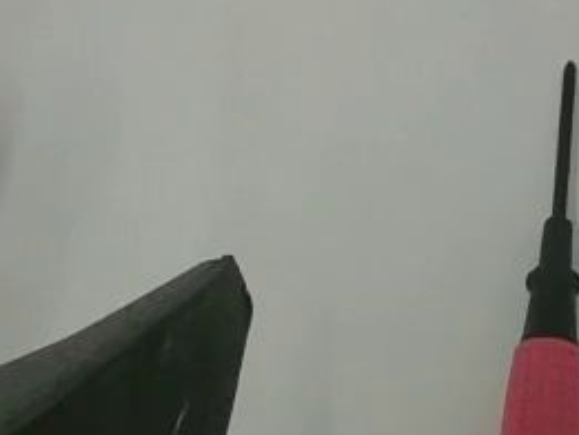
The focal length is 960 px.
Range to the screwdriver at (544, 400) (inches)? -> 9.8 inches.
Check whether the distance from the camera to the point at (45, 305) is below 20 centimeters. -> No.
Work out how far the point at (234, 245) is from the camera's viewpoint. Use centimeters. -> 31.6 centimeters.
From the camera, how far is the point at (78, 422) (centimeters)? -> 10.3 centimeters.
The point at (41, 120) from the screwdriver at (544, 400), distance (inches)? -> 8.0 inches.
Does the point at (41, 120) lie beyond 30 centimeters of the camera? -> Yes.
